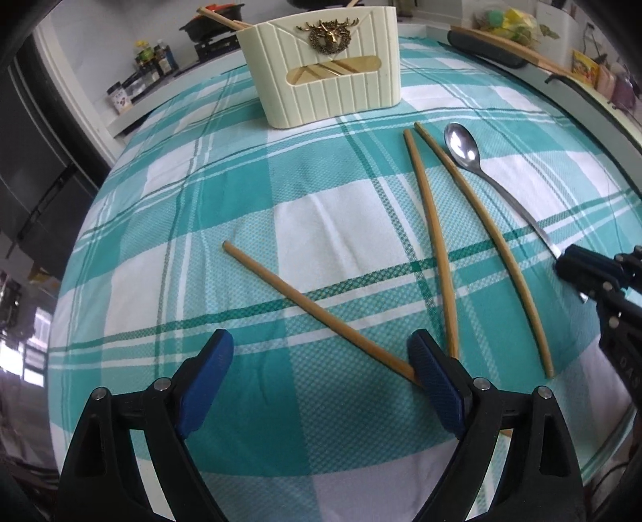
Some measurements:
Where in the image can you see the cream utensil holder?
(321, 76)
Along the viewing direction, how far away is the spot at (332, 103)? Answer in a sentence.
The camera is 8.6 inches from the spot at (332, 103).
